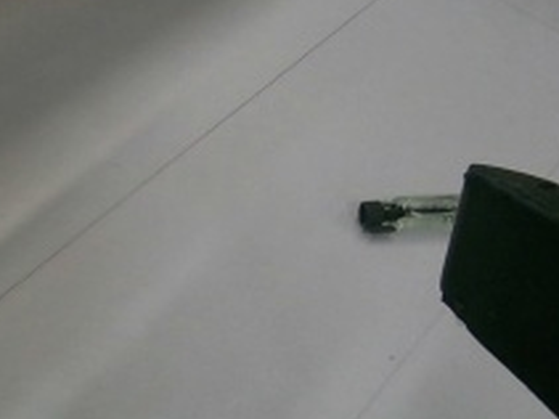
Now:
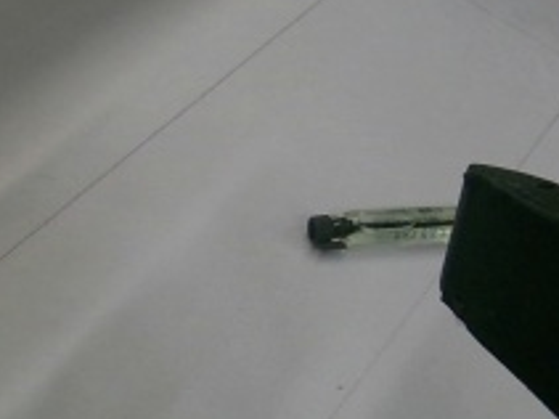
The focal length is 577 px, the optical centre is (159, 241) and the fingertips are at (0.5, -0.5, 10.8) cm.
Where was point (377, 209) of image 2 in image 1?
[424, 195]
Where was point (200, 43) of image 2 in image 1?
[252, 47]
